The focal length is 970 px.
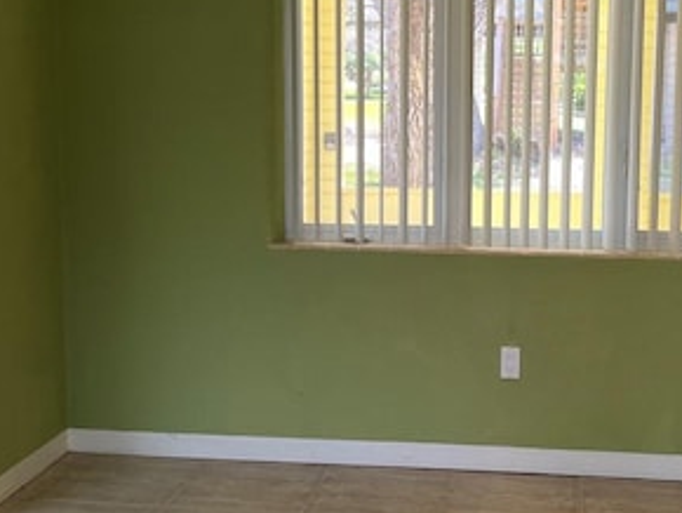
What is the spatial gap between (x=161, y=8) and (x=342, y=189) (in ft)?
3.12

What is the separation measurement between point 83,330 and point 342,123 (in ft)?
4.31

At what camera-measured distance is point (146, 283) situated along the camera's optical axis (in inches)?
154

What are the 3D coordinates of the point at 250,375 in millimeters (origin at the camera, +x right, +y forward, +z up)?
(-339, 3883, -455)

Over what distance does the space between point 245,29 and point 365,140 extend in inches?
23.6

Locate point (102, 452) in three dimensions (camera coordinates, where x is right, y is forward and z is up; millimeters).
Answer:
(-922, 4048, -766)

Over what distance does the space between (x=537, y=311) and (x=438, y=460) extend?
0.69m

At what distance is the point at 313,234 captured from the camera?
3802mm

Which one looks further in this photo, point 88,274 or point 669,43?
point 88,274

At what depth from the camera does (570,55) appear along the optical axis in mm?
3391

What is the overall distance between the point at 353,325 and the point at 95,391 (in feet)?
3.52

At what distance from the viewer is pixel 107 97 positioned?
3813 millimetres

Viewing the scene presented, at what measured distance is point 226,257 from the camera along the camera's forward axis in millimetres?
3820

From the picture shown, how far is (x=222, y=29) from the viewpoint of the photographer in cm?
366

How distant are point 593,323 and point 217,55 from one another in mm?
1721

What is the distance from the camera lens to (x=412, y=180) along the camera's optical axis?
143 inches

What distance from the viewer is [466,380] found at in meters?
3.69

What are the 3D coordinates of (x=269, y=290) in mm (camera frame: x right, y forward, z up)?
(-265, 3810, -126)

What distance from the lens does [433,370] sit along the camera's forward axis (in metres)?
3.72
